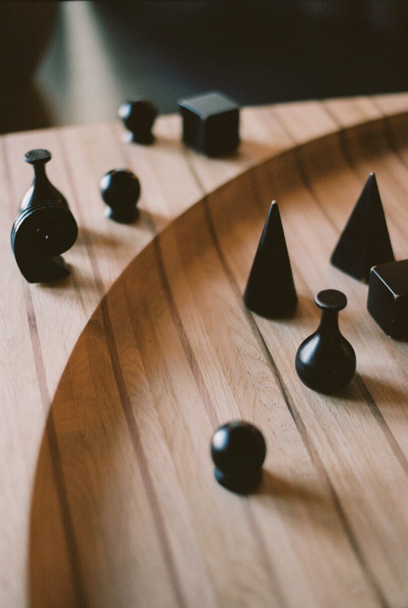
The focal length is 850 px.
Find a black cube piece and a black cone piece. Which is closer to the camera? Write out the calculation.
Black cube piece: at (211, 123), depth ≈ 54.1 cm
Black cone piece: at (272, 272), depth ≈ 43.1 cm
Depths: 43.1 < 54.1
Closer to the camera: black cone piece
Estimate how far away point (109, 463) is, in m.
0.382
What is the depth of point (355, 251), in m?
0.467
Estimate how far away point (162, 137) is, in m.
0.578
